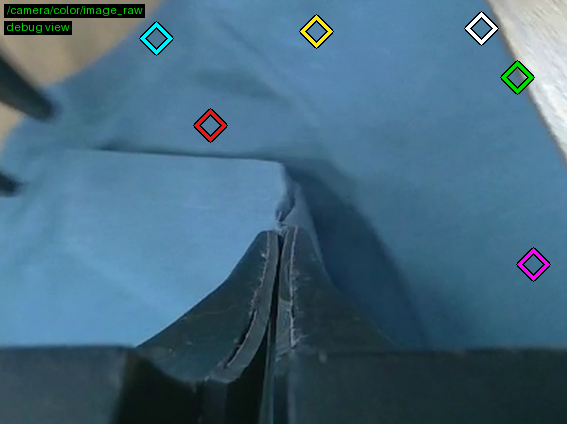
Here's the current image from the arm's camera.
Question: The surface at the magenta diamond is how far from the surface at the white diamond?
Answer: Roughly 7.7 cm.

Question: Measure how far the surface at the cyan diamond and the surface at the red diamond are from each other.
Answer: Roughly 5.5 cm.

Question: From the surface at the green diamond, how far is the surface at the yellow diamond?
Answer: Roughly 7.6 cm.

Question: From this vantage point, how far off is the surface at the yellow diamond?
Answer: Roughly 21.5 cm.

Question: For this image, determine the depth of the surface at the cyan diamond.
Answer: Roughly 26.6 cm.

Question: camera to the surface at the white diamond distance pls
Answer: Roughly 18.3 cm.

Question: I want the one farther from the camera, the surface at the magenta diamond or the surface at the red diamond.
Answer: The surface at the red diamond.

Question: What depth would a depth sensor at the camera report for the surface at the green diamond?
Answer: Roughly 17.8 cm.

